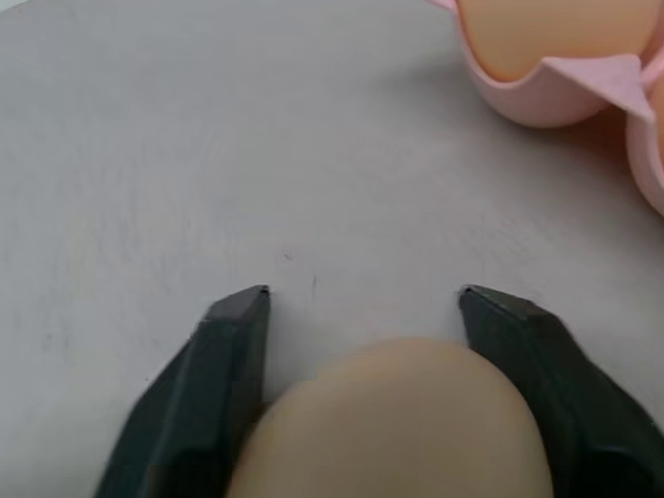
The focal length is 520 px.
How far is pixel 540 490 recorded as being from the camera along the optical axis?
6.4 cm

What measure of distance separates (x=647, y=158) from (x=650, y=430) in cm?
5.3

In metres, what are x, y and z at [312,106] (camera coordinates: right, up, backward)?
(-0.005, 0.038, -0.139)

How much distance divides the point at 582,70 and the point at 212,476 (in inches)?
3.67

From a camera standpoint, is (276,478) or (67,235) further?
(67,235)

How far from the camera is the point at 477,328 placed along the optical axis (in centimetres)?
10.6

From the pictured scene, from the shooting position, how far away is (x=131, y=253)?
0.11 m

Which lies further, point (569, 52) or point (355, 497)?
point (569, 52)

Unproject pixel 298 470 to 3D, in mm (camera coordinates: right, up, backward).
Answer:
(-4, -28, -64)

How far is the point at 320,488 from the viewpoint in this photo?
0.205ft

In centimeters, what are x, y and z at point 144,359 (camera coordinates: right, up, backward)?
(-4.0, -2.3, -10.7)

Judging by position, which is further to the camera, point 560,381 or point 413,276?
point 413,276

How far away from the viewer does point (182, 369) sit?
0.07 m

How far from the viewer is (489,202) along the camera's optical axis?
0.390ft

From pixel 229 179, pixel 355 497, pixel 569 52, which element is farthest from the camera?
pixel 229 179

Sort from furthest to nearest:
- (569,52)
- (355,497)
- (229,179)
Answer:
(229,179), (569,52), (355,497)

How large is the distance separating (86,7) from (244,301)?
0.13 m

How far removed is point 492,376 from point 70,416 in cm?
7.9

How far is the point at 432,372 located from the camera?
0.240 feet

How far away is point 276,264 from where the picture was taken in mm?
110

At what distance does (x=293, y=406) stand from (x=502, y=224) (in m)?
0.07

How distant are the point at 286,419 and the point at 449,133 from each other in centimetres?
8.8

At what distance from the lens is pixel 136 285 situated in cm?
11.6
